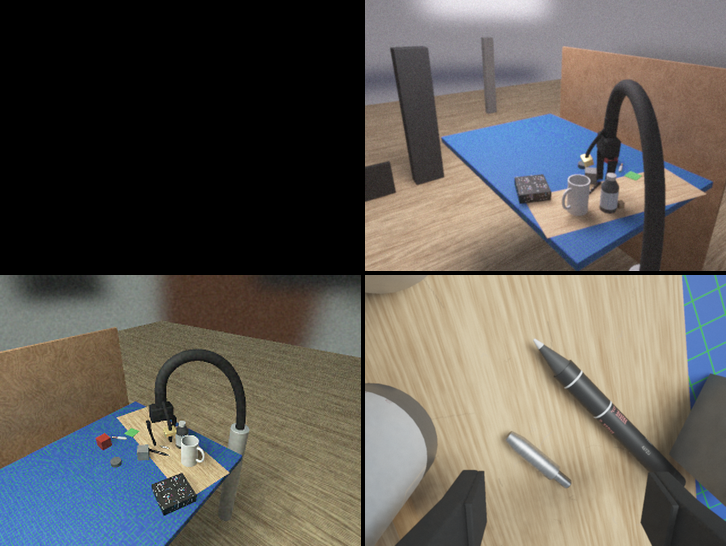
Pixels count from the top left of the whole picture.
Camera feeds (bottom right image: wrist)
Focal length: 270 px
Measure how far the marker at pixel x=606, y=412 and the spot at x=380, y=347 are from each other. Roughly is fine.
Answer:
The spot at x=380, y=347 lies at a distance from the marker at pixel x=606, y=412 of about 4 inches.
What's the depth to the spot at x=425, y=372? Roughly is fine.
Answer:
Along the camera's viewing axis, the spot at x=425, y=372 is 5 inches out.
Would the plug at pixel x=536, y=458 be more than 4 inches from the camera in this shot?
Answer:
yes
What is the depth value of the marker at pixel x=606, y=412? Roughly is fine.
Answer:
Relative to the camera, the marker at pixel x=606, y=412 sits at a depth of 5 inches.
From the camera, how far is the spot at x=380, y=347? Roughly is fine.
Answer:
The photo places the spot at x=380, y=347 at a depth of 5 inches.
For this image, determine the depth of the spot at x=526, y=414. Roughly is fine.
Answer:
The spot at x=526, y=414 has a depth from the camera of 5 inches.
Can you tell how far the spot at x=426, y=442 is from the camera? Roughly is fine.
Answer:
Seen from the camera, the spot at x=426, y=442 lies at a depth of 5 inches.
